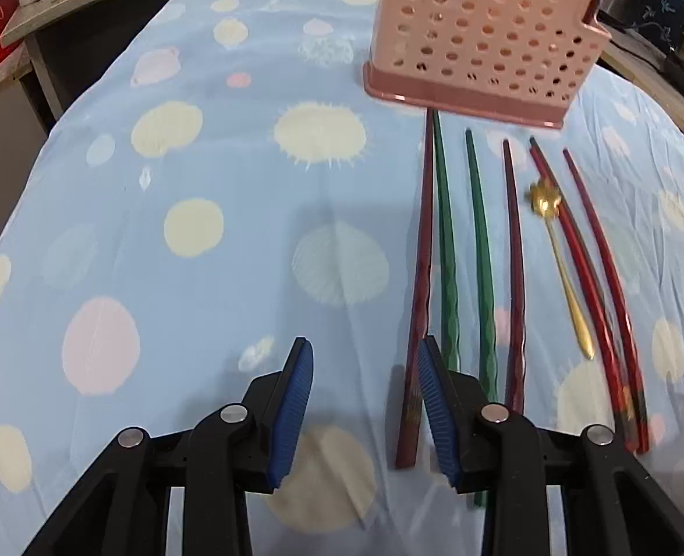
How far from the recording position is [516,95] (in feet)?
0.767

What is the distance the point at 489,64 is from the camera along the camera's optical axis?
0.213 meters

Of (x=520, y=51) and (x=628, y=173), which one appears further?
(x=628, y=173)

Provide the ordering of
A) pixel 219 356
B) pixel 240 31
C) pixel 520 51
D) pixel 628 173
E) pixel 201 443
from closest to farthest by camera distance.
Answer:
pixel 201 443 → pixel 219 356 → pixel 520 51 → pixel 628 173 → pixel 240 31

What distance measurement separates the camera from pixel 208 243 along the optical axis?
17.6cm

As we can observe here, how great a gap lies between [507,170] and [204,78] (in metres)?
0.243

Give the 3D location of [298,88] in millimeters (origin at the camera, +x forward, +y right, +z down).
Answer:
(243, -34, -142)

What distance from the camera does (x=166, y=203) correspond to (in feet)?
0.602

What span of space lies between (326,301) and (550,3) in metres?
0.244

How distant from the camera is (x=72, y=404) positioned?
0.409ft

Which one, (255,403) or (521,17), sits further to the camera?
(521,17)

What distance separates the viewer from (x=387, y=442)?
13.9cm

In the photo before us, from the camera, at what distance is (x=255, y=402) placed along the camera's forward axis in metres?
0.088

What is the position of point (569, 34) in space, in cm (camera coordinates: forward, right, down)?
(17.7, 16.5, -17.6)

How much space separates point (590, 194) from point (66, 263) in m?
0.362

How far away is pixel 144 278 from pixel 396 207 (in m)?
0.142

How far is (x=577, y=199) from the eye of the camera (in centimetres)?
22.2

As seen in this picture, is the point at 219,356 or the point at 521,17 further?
the point at 521,17

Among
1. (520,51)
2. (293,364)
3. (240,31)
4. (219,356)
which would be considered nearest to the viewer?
(293,364)

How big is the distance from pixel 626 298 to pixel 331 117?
24.0cm

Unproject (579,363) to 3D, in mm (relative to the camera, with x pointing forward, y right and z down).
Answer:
(162, 129, 50)

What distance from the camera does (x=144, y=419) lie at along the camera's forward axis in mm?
130
